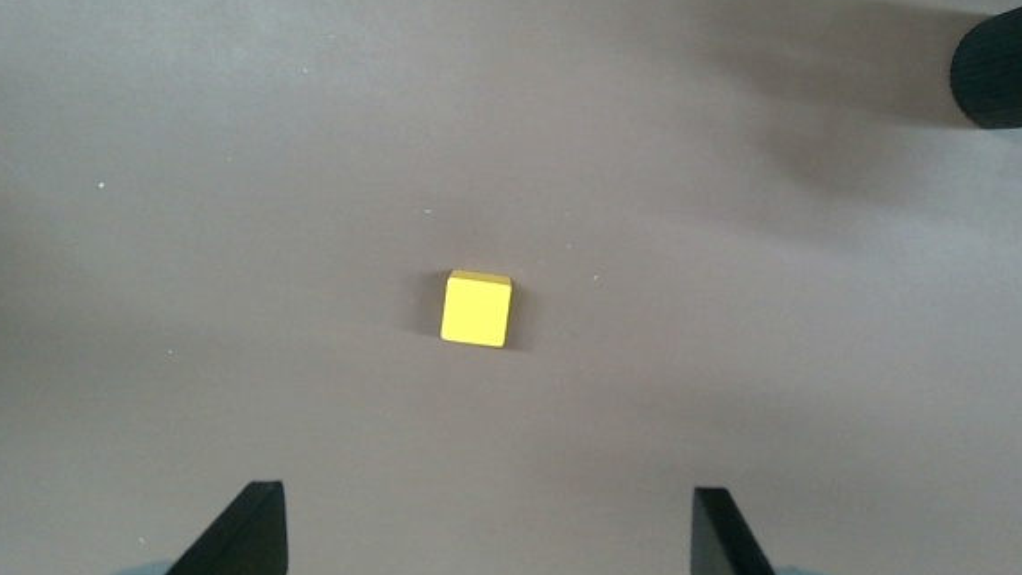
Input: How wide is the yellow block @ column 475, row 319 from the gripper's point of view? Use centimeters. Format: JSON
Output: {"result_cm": 5.0}
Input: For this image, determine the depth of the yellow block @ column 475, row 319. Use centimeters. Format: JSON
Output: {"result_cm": 54.1}
